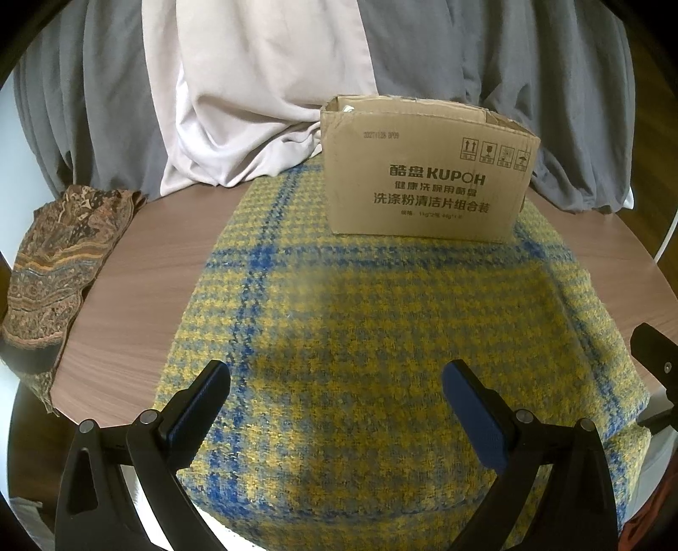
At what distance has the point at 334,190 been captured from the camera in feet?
0.87

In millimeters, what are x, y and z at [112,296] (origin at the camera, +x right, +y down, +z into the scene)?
(-340, 12, 289)

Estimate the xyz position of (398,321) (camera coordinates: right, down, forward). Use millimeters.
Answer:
(56, 29, 226)

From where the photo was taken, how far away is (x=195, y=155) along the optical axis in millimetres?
386

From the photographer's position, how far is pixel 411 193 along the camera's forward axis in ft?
0.84

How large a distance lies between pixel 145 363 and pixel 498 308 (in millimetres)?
365

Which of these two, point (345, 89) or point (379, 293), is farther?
point (345, 89)

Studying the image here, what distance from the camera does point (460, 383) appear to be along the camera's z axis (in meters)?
0.09

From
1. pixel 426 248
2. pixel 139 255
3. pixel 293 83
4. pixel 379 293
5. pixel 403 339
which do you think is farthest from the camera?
pixel 293 83

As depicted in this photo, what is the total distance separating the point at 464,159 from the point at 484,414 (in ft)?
0.78

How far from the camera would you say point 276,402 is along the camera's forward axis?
0.602 feet

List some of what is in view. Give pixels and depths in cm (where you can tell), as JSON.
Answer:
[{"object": "yellow-and-blue plaid woven cloth", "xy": [381, 305], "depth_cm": 23.8}, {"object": "open-topped brown cardboard box", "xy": [428, 178], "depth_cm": 23.9}, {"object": "brown paisley-patterned fabric", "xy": [55, 262]}]

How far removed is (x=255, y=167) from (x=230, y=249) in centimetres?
24.1

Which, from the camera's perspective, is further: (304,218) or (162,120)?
(162,120)

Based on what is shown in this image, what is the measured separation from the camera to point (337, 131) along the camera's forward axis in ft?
0.70

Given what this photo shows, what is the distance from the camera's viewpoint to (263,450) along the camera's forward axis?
157mm

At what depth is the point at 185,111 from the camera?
0.33 metres

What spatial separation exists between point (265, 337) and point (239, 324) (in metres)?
0.03
